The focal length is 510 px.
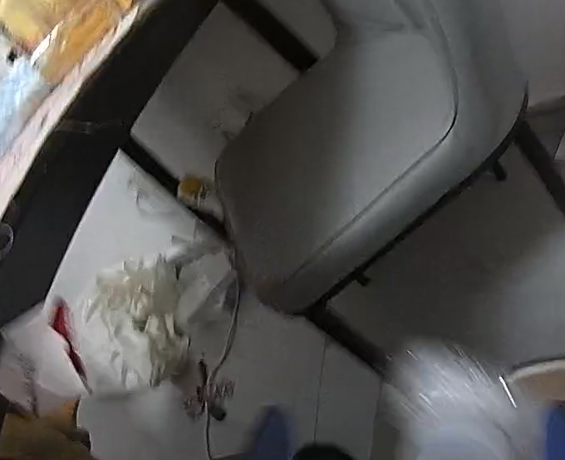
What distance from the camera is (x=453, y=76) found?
48.8 cm

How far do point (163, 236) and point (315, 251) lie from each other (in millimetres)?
1033

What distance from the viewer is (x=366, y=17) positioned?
0.773 meters

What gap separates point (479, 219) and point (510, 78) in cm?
49.6

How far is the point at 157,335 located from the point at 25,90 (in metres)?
0.974

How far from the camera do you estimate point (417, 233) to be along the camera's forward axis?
1057 mm

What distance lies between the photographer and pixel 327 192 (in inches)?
23.48

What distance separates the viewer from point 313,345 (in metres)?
1.093

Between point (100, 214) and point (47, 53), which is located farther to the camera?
point (100, 214)

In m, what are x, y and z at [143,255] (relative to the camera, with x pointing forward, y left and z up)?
(1.595, 0.449, -0.074)

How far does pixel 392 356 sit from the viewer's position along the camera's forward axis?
93.4 centimetres

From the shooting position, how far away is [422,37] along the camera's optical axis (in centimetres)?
68.8

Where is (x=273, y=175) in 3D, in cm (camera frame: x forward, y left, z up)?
(70.8, 1.3, 7.4)

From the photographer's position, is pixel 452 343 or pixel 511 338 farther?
pixel 452 343

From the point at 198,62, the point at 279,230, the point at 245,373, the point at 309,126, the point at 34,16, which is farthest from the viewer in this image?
the point at 245,373

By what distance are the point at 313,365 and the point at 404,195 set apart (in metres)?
0.634

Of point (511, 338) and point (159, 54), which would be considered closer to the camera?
point (159, 54)

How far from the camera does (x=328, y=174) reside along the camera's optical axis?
0.619 metres

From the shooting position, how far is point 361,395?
0.936 metres

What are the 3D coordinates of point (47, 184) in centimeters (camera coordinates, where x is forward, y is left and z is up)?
(32.1, 16.1, 3.3)

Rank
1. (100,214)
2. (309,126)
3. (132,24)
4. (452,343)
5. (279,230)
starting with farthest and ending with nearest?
(100,214) > (452,343) > (309,126) > (279,230) > (132,24)

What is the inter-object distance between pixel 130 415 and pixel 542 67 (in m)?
1.418

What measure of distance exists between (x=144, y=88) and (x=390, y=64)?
363mm
